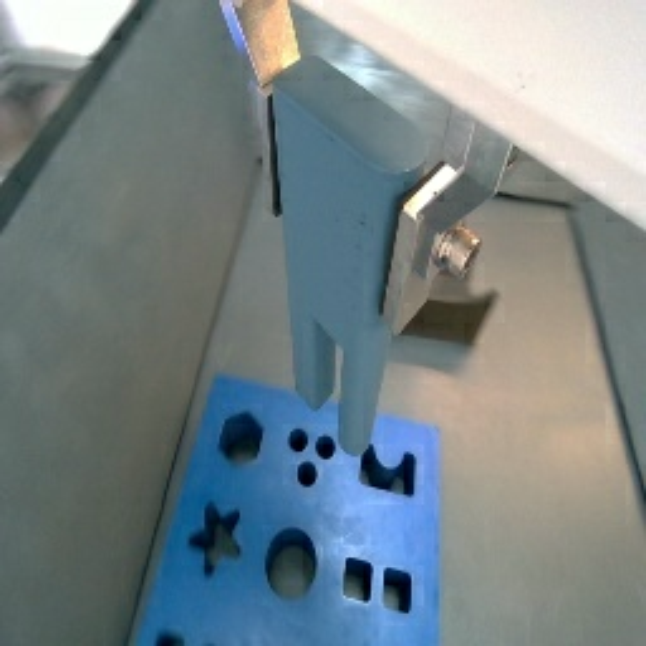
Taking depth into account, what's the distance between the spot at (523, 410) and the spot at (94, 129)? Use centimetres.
53.1 centimetres
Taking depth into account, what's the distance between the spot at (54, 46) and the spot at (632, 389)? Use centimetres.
107.2 centimetres
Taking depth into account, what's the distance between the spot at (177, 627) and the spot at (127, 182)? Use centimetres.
33.8 centimetres
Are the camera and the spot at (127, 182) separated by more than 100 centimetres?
no
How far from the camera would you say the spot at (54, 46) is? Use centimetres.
79.2 centimetres
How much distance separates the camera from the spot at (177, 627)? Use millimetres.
304 millimetres
